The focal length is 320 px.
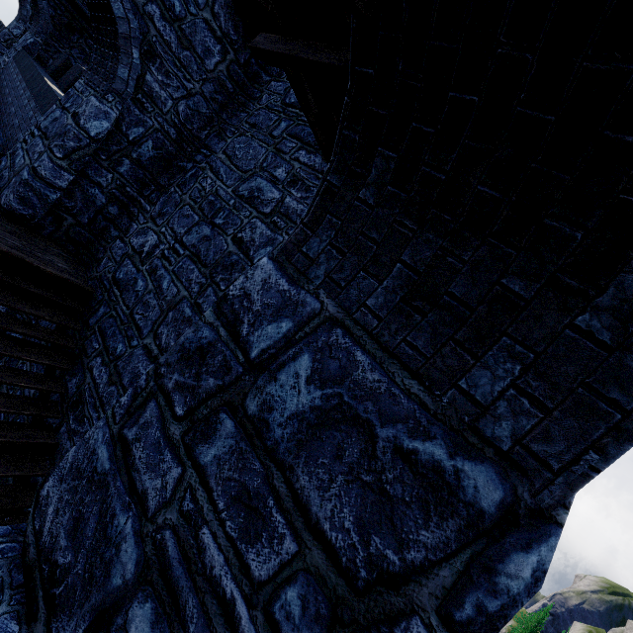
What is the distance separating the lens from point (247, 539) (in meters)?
1.66

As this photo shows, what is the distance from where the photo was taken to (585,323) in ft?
4.25

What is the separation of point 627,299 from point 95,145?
7.67 meters

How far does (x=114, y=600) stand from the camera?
1820 millimetres

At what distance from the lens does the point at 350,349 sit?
184cm

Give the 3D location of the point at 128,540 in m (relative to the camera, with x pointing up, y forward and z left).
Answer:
(-1.37, 1.94, 1.15)

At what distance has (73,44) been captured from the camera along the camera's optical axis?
13008mm

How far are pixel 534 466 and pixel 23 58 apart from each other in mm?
17717

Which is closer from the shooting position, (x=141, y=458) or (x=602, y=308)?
(x=602, y=308)

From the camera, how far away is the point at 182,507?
1.88 meters

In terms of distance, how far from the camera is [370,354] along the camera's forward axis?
1.78 m

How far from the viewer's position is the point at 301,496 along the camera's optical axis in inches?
64.4

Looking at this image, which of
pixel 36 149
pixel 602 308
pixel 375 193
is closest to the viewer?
pixel 602 308

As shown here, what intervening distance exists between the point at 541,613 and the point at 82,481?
96.1 meters

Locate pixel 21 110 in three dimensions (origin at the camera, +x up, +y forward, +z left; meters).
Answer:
(5.22, 8.02, 7.48)

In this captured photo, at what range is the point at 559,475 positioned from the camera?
126 centimetres

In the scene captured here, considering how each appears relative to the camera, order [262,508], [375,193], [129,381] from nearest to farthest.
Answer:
[262,508], [375,193], [129,381]

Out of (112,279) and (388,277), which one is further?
(112,279)

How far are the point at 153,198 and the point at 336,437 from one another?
701 cm

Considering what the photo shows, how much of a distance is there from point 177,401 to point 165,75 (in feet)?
22.1

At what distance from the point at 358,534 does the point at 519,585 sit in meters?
0.64

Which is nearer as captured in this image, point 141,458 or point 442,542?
point 442,542

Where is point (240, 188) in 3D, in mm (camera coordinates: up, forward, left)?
(2294, 5668, 1355)
